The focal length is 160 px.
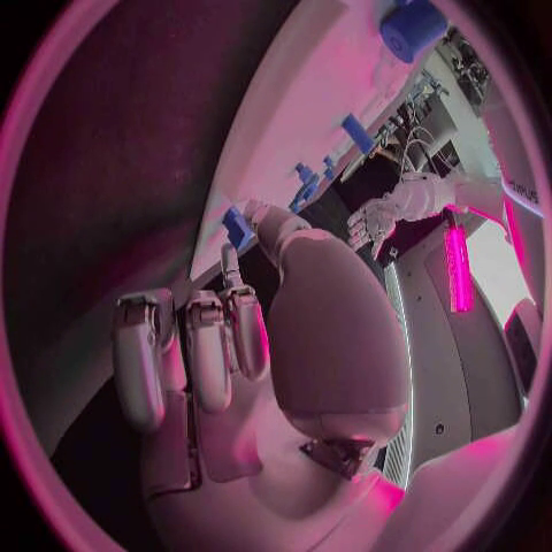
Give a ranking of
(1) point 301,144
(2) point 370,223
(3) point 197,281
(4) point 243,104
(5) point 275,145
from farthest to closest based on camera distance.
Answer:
(2) point 370,223
(3) point 197,281
(1) point 301,144
(5) point 275,145
(4) point 243,104

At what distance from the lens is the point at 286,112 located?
61 millimetres

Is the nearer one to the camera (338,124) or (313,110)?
(313,110)

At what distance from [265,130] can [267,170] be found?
34 mm

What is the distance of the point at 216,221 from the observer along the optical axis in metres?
0.124

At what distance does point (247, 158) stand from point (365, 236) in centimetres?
40.3

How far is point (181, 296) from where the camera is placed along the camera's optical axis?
0.634ft

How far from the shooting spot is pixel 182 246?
11.7 centimetres

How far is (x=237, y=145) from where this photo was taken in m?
0.072

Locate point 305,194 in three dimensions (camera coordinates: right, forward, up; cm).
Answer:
(6.3, 27.5, 12.4)

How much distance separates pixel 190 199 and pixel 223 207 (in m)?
0.033

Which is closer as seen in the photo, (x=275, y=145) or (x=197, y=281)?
(x=275, y=145)

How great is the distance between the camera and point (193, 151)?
2.51 inches

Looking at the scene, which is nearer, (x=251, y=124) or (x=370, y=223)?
(x=251, y=124)

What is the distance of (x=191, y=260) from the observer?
0.488 ft

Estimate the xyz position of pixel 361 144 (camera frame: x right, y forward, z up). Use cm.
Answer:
(9.1, 12.0, 10.8)

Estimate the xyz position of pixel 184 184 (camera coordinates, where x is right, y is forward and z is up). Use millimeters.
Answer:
(-50, 75, 42)

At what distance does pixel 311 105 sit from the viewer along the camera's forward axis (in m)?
0.068

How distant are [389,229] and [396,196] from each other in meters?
0.081

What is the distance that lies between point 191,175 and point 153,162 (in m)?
0.026

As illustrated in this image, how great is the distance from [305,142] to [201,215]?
0.094 meters

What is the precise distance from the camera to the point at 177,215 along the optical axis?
0.289ft

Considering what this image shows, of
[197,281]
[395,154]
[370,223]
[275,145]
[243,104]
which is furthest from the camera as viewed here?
[395,154]
